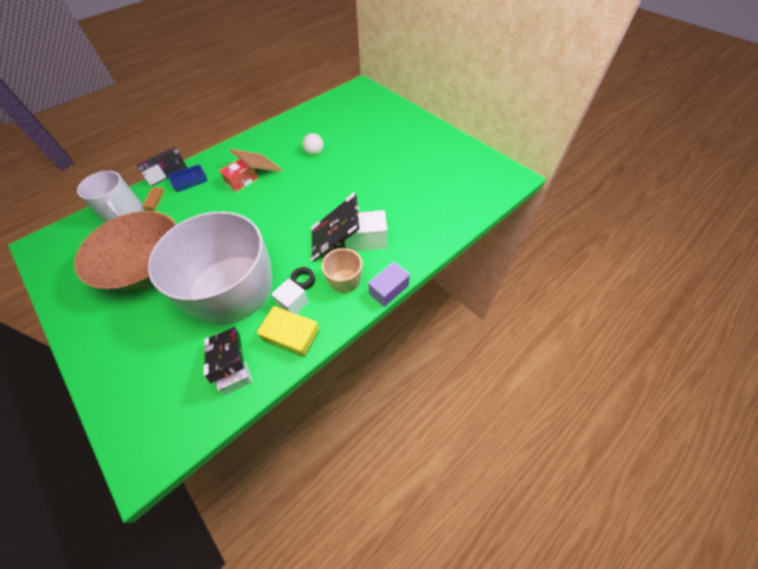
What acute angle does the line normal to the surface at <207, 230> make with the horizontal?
3°
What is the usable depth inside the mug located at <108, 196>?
8.6 centimeters
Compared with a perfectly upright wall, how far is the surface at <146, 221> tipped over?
30°
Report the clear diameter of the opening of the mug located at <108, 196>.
8.8 centimeters
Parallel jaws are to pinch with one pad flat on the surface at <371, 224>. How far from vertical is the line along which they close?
1°
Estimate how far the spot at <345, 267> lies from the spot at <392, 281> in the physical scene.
12.7 centimeters
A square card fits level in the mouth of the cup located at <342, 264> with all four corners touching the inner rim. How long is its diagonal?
7.6 centimeters
